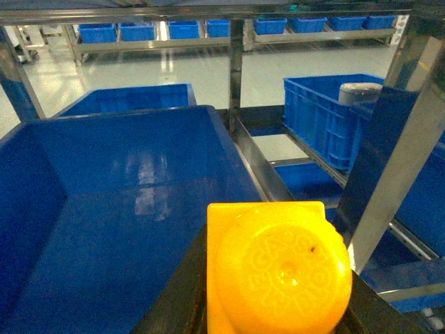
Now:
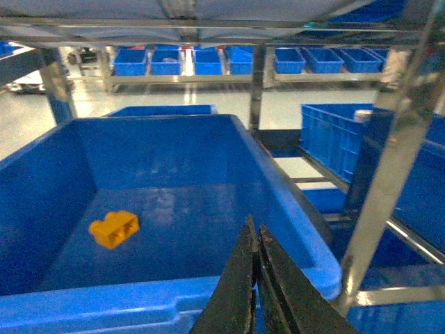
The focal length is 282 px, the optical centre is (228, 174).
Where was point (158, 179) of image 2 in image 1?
[135, 177]
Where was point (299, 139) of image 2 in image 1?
[282, 116]
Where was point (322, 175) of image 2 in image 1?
[307, 155]
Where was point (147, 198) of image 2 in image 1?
[123, 202]
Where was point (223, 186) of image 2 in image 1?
[205, 181]
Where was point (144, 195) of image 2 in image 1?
[120, 198]
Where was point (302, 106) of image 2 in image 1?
[285, 80]
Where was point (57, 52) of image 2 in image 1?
[1, 32]
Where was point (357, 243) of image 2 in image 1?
hidden
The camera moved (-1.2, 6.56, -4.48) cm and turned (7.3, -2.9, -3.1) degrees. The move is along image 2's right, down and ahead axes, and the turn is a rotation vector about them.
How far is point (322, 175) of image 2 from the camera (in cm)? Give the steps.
In image 1: (307, 155)
Lens distortion: small
Without the rotation = (307, 155) rotated by (-7.3, 2.9, 3.1) degrees = (323, 196)
Parallax in y = 196 - 175 = 21 px
Pixels from centre = 196 - 174 = 22 px
Depth = (focal length × move down - pixels from centre × move ahead) / parallax = (282 × 6.56 - 22 × (-4.48)) / 21 = (1849.92 - (-98.56)) / 21 = 1948.48 / 21 = 92.8 cm
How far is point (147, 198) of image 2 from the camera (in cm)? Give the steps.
In image 1: (123, 202)
Lens distortion: small
Without the rotation = (123, 202) rotated by (-7.3, 2.9, 3.1) degrees = (135, 233)
Parallax in y = 233 - 198 = 35 px
Pixels from centre = 233 - 174 = 59 px
Depth = (focal length × move down - pixels from centre × move ahead) / parallax = (282 × 6.56 - 59 × (-4.48)) / 35 = (1849.92 - (-264.32)) / 35 = 2114.24 / 35 = 60.4 cm
